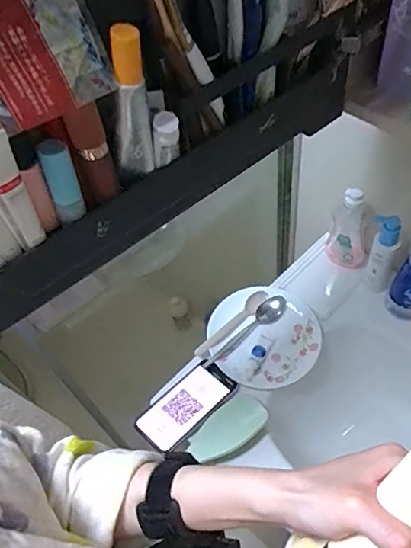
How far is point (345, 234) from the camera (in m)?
0.769
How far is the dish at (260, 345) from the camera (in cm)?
76.7
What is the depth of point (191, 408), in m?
0.707
